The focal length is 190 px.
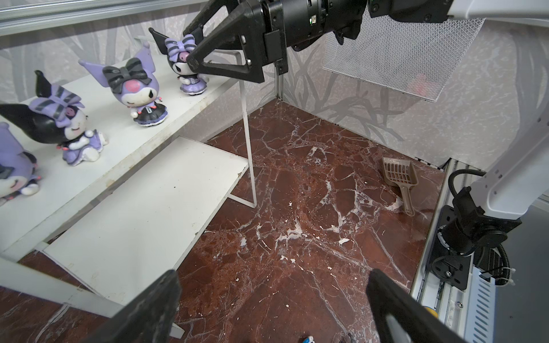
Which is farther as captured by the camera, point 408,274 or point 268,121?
point 268,121

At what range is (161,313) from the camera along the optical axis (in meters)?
0.08

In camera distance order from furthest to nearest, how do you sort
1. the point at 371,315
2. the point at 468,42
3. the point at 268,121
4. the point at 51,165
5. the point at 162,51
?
the point at 268,121
the point at 468,42
the point at 371,315
the point at 162,51
the point at 51,165

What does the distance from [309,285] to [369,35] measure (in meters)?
0.67

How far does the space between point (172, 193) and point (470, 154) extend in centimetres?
85.6

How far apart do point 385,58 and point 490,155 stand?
421mm

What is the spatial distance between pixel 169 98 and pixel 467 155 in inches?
33.15

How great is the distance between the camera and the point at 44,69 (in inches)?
15.03

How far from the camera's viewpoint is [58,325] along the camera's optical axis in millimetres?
367

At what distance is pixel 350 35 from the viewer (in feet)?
0.78

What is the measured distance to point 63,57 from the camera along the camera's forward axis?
1.292 ft

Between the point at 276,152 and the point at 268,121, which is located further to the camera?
the point at 268,121

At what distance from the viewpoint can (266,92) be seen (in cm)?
91.2

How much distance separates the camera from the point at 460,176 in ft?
1.96

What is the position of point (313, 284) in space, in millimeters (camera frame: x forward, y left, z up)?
(409, -86, -226)

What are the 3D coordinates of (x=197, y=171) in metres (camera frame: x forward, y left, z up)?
(0.395, 0.156, -0.001)

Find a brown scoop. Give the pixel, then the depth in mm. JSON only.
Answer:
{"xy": [400, 178], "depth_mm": 579}

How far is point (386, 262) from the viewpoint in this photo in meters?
0.44
